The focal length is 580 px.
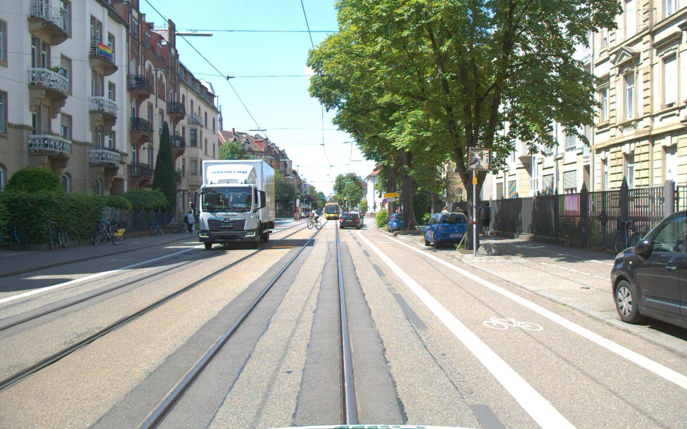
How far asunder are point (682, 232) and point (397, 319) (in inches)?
148

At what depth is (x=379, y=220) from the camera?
2359 inches

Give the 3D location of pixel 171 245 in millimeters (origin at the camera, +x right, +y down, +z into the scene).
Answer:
(-8226, 1503, 26784)

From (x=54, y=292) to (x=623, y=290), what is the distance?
10.1 meters

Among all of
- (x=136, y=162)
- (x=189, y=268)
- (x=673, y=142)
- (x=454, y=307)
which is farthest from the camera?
(x=136, y=162)

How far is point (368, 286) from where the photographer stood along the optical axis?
11.4 meters

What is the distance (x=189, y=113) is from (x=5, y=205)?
4726 cm

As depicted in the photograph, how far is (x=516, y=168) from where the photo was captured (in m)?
48.3

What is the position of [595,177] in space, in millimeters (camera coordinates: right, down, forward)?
(14233, -1850, 33399)

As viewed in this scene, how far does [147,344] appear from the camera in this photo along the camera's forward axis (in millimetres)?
6575

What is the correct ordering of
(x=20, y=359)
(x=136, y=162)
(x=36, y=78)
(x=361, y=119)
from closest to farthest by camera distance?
(x=20, y=359), (x=36, y=78), (x=361, y=119), (x=136, y=162)

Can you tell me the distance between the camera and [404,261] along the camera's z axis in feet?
56.3

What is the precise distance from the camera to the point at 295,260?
1756 cm

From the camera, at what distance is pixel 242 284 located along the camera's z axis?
11.8m

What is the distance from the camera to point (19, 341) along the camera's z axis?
6.79 m

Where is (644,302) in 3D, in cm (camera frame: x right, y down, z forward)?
(404, 119, 790)

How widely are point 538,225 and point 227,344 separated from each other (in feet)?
71.6

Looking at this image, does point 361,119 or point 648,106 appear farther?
point 361,119

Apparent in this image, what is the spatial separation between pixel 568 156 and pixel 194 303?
3341 centimetres

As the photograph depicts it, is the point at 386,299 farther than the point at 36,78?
No

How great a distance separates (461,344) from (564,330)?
1936 millimetres

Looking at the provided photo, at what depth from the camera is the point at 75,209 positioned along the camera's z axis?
24.3 m
